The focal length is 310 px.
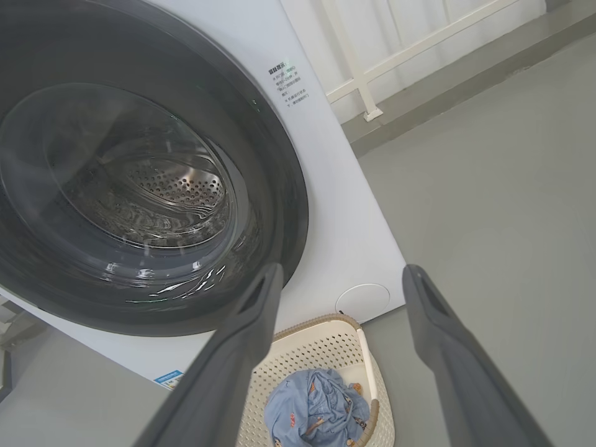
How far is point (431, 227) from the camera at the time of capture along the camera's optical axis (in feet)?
2.447

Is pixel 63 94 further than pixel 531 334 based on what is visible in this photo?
No

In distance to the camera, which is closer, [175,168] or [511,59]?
[175,168]

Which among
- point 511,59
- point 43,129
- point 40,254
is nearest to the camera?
point 43,129

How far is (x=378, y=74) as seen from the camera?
121.9 cm

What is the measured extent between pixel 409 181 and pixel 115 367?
1.113m

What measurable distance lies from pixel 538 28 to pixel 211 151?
1.395m

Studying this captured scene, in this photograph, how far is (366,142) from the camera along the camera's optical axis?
47.76 inches

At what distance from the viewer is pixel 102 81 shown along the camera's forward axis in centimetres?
35.2

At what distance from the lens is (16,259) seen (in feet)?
1.522

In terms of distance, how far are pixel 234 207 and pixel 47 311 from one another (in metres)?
0.337

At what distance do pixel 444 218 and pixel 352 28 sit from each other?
849mm

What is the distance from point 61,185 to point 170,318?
9.67 inches

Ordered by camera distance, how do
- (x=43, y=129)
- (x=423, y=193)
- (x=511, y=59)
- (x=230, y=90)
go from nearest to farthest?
(x=230, y=90) < (x=43, y=129) < (x=423, y=193) < (x=511, y=59)

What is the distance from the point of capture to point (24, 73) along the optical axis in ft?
1.131

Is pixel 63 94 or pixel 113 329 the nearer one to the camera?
pixel 63 94

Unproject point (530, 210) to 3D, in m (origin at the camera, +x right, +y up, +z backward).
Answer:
(0.505, 0.030, -0.622)

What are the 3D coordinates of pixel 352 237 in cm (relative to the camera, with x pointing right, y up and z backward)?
(8.7, -2.3, -49.3)

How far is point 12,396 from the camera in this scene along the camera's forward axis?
1.314 m

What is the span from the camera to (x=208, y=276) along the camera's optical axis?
0.501 m

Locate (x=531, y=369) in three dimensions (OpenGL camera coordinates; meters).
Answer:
(0.353, -0.222, -0.412)

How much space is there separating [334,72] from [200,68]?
1056 millimetres

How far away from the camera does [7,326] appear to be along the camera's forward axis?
60.69 inches
